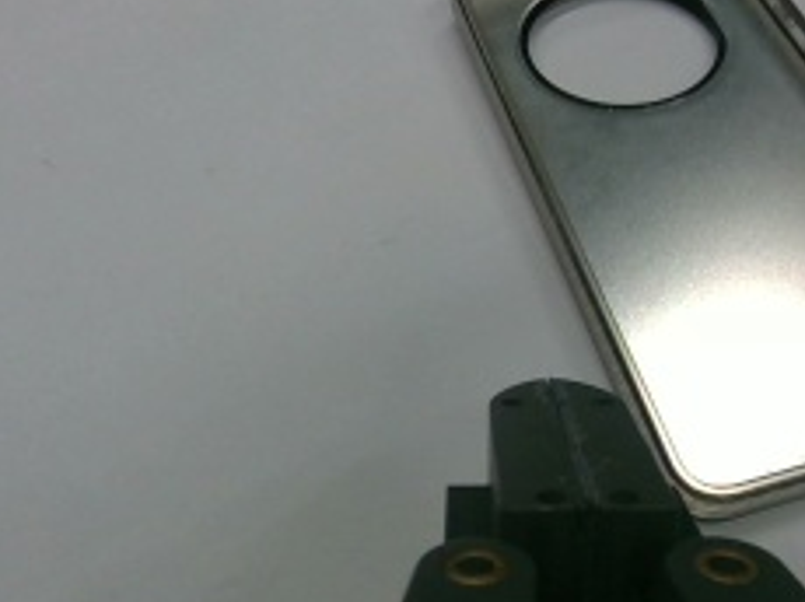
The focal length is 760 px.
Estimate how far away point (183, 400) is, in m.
0.153
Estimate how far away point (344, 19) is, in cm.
21.9
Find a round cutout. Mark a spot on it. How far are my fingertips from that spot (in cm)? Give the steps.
Where the fingertips would meet: pixel (554, 442), depth ≈ 11.4 cm
Round cutout: pixel (621, 33), depth ≈ 20.9 cm
Ahead = object depth - fingertip depth = 20.9 - 11.4 = 9.5 cm
Right of the fingertips ≈ 2.7 cm
Down from the fingertips ≈ -10.7 cm
Total distance = sqrt(ahead^2 + right^2 + down^2) = sqrt(9.5^2 + 2.7^2 + (-10.7)^2) = 14.6 cm
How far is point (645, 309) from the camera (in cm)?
15.9
